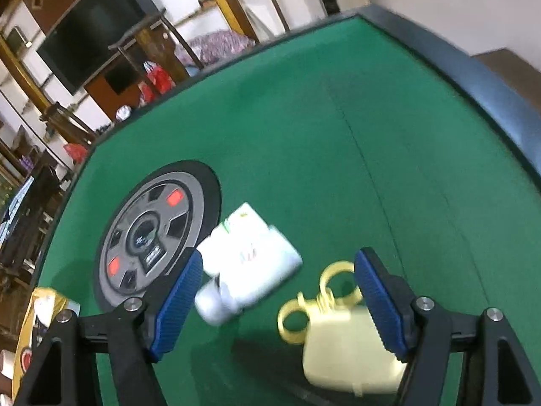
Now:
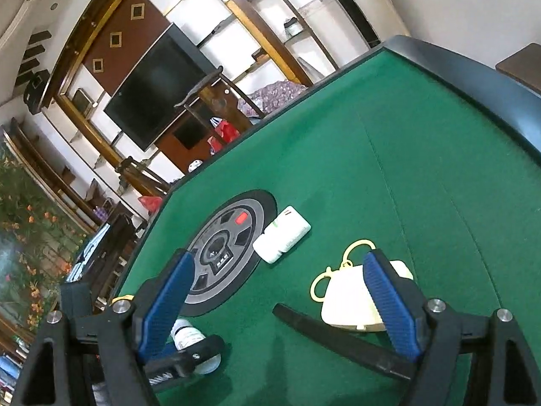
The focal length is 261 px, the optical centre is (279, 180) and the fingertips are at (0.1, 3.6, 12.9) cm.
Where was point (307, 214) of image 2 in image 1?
[265, 207]
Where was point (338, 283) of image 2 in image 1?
[321, 328]
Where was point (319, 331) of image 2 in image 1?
[298, 386]
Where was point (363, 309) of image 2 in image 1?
[356, 362]
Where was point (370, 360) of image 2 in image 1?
out of view
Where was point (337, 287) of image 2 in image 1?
[319, 333]
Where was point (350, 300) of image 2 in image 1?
[338, 351]
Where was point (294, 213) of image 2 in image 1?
[252, 215]
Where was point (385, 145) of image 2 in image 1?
[363, 125]
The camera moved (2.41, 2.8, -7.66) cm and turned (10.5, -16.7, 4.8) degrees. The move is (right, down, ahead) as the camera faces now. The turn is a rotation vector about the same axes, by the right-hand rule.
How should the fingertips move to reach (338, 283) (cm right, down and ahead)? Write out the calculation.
In image 1: (321, 328)
Lens distortion: too large to triangulate
Depth ≈ 17.5 cm
Right of the camera ≈ 4.3 cm
Down from the camera ≈ 7.4 cm
From the fingertips = (right, down, depth) − fingertips = (4.3, 7.4, 17.5) − (0.1, 3.6, 12.9) = (4.2, 3.8, 4.6) cm
Between the fingers? no
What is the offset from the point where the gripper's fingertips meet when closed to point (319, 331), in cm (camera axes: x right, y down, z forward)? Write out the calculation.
In image 1: (298, 386)
Lens distortion: too large to triangulate
Depth ≈ 16.0 cm
Right of the camera ≈ 2.8 cm
Down from the camera ≈ 10.6 cm
From the fingertips = (right, down, depth) − fingertips = (2.8, 10.6, 16.0) − (0.1, 3.6, 12.9) = (2.7, 7.0, 3.1) cm
Between the fingers? no
